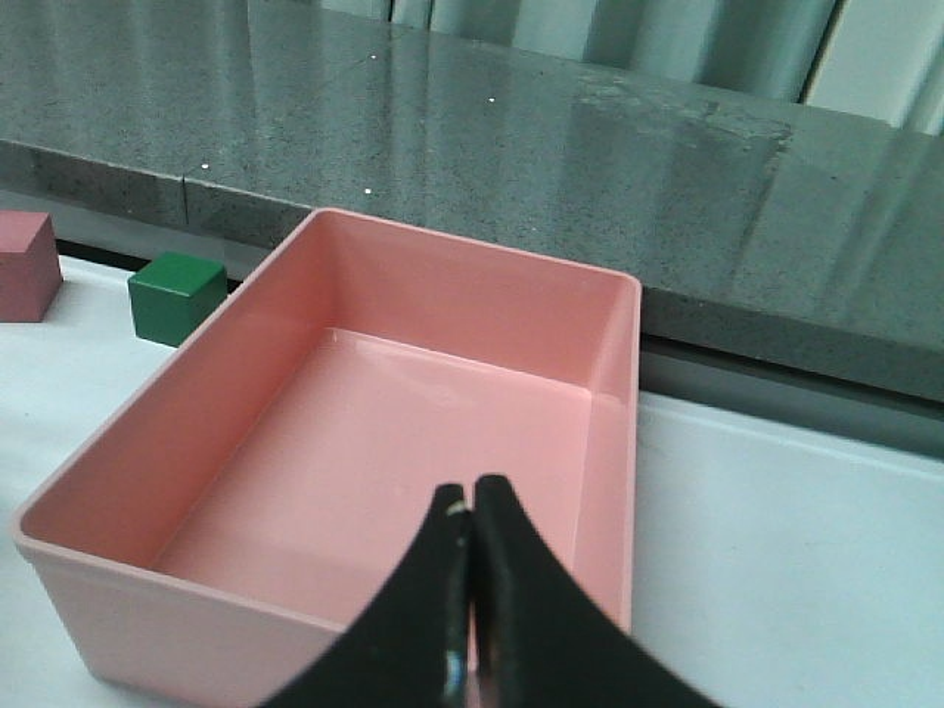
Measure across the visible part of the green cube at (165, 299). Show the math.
True size ~ 7.2 cm
Endpoints: (136, 329), (206, 259)
Size in the image = sqrt((206 - 136)**2 + (329 - 259)**2) = 99 px
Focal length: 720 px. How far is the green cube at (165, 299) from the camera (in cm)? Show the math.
Depth = focal length * true size / size in the image = 720 * 7.2 / 99 = 52.4 cm
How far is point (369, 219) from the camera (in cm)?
51.3
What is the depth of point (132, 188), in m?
0.566
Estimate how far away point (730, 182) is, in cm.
71.1
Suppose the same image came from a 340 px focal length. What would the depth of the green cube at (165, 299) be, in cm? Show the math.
Depth = focal length * true size / size in the image = 340 * 7.2 / 99 = 24.7 cm
